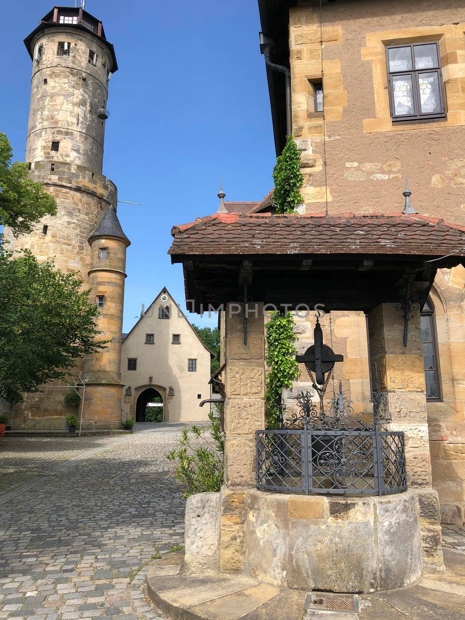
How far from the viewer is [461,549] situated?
5.64 meters

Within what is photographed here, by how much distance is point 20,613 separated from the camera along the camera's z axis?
3944 millimetres

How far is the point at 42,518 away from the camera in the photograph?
7.24m

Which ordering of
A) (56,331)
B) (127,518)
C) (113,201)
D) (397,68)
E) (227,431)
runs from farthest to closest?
1. (113,201)
2. (56,331)
3. (397,68)
4. (127,518)
5. (227,431)

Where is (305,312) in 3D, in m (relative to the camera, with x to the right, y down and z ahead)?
(1.14, 0.05, 7.91)

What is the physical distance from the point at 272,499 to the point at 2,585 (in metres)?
2.59

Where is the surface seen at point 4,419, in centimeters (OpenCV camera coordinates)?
(-1129, 540, 2508)

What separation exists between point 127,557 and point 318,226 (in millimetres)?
4015

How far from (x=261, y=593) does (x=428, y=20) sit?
30.4 feet

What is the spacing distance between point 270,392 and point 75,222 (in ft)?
75.5

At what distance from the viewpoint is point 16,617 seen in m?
3.88

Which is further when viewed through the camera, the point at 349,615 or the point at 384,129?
the point at 384,129

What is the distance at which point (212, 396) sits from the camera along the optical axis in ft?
141

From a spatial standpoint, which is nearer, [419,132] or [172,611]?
[172,611]

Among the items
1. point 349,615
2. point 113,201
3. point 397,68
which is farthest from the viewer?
point 113,201

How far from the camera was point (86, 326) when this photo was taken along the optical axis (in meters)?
21.5

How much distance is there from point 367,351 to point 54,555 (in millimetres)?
5017

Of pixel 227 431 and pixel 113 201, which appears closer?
pixel 227 431

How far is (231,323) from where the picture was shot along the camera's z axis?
16.5 feet

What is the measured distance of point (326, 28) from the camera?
354 inches

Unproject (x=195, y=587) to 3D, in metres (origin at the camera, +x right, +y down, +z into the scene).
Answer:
(-0.31, 2.29, 4.18)

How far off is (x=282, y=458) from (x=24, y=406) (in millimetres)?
23905

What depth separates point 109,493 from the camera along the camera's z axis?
915cm
